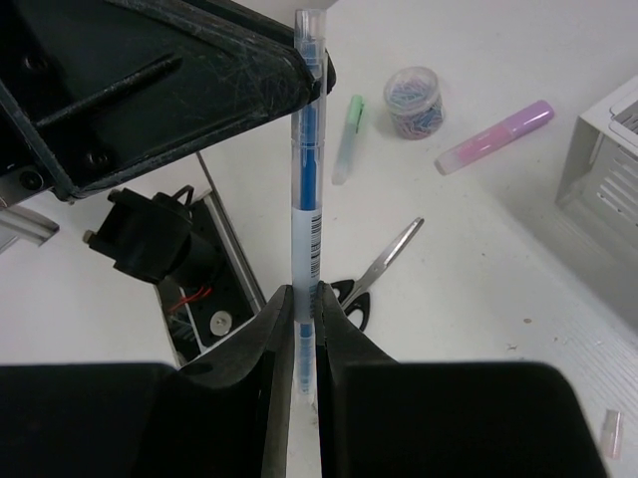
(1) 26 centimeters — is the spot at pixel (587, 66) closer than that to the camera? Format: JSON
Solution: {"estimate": false}
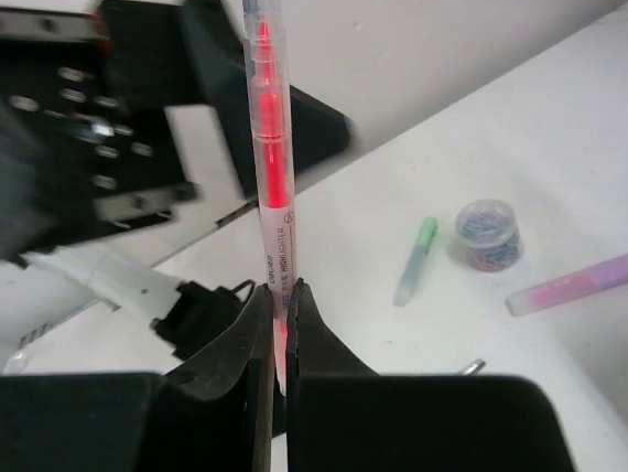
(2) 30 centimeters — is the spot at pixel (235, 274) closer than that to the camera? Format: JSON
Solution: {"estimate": false}
